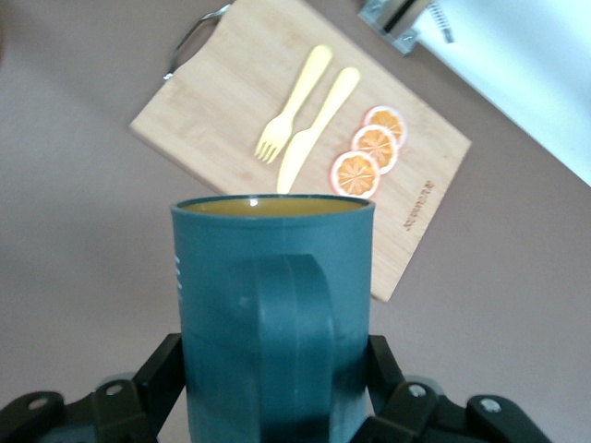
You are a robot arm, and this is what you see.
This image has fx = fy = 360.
How far does the camera sit from pixel <17, 126>? Tell me briefly.
Estimated at 33.1 cm.
Pixel <492, 79>: more than 90 cm from the lens or not? Yes or no?
No.
Taking depth into account, what's the distance between pixel <235, 24> and pixel <210, 207>? Tell me briefly.
Estimated: 32.1 cm.
